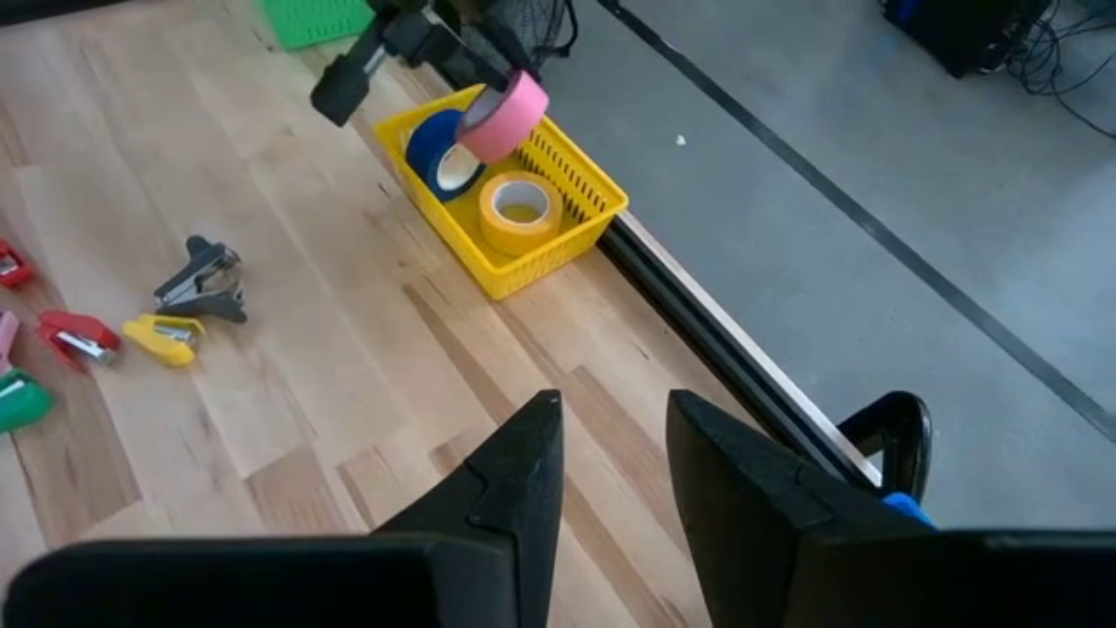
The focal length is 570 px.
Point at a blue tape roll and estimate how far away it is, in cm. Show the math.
Position in the image: (443, 163)
Edge pixels: (426, 120), (462, 192)
Apparent span = √((462 − 426)² + (192 − 120)²) = 80 px
Physical span ≈ 5.9 cm
Depth = focal length × physical span ÷ apparent span = 570 × 5.9 ÷ 80 = 42.0 cm
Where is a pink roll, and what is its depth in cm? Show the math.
Position in the image: (501, 116)
Edge pixels: (469, 149), (536, 83)
Apparent span = √((536 − 469)² + (149 − 83)²) = 94 px
Physical span ≈ 5.8 cm
Depth = focal length × physical span ÷ apparent span = 570 × 5.8 ÷ 94 = 35.2 cm
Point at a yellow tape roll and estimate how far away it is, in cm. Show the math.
Position in the image: (520, 199)
Edge pixels: (482, 213), (560, 213)
Apparent span = 560 − 482 = 78 px
Physical span ≈ 5.6 cm
Depth = focal length × physical span ÷ apparent span = 570 × 5.6 ÷ 78 = 40.9 cm
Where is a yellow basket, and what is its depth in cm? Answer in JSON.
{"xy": [548, 156], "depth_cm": 42.3}
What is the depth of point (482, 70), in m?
0.34
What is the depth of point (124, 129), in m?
0.43
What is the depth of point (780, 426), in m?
0.36
